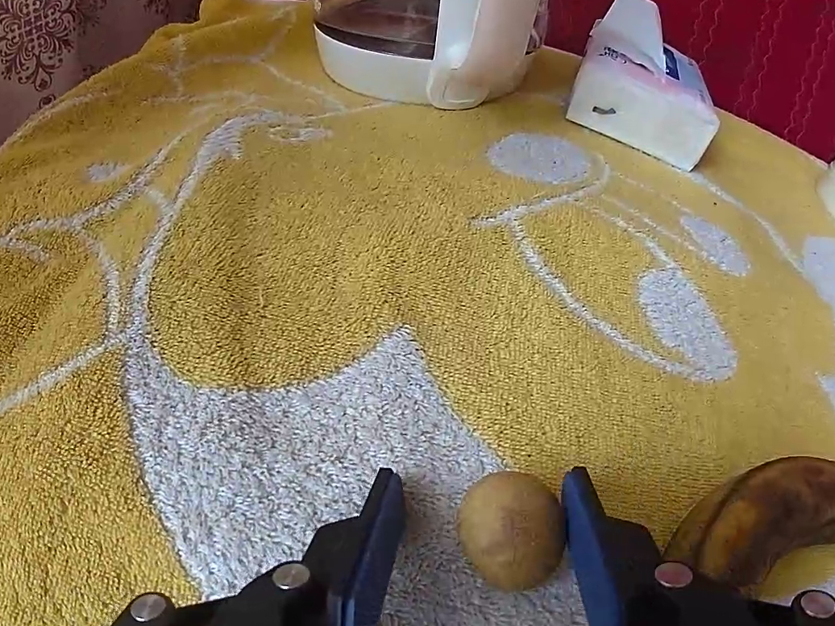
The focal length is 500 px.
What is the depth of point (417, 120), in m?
0.243
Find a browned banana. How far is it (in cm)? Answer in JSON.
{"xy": [777, 524], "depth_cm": 11.4}
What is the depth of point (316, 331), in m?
0.150
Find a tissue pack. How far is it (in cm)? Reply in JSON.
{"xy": [639, 80], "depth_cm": 25.3}
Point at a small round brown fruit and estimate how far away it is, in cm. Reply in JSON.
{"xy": [510, 530], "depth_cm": 10.6}
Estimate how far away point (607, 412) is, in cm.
15.7
